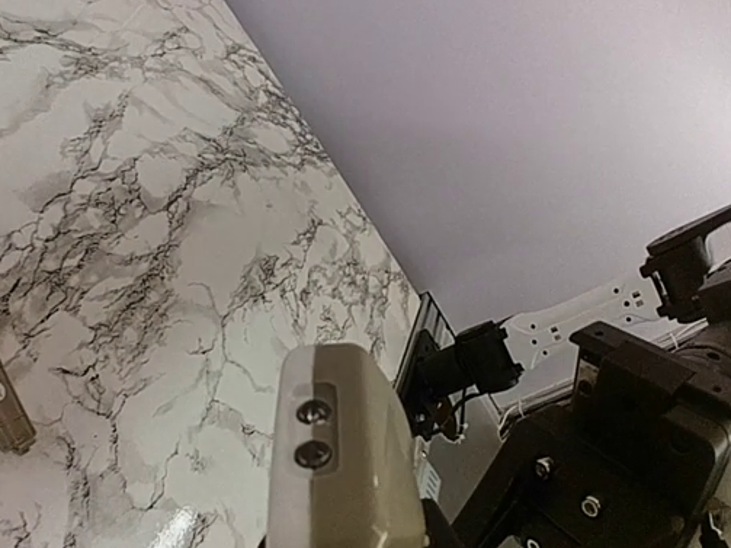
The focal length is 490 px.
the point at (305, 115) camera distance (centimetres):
78.1
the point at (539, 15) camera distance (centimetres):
64.0
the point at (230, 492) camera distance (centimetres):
31.4
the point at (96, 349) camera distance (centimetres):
27.6
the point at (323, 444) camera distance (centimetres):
6.5
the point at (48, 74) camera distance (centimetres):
32.2
